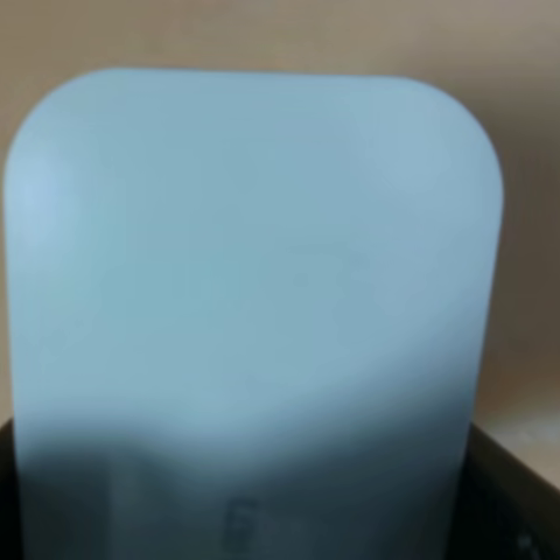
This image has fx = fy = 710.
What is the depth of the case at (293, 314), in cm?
8.5
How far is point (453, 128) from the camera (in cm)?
8.0
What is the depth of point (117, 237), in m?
0.083
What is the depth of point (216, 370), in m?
0.086
